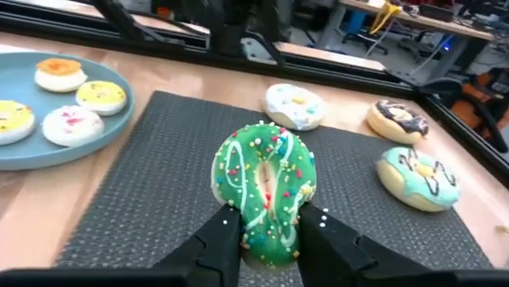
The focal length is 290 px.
Could you tell me the width of the green donut?
1: 6.4cm
2: 1.7cm
3: 3.3cm
Answer: 3
From this vantage point, how far off is the green donut?
1: 9.2cm
2: 15.8cm
3: 5.4cm
Answer: 1
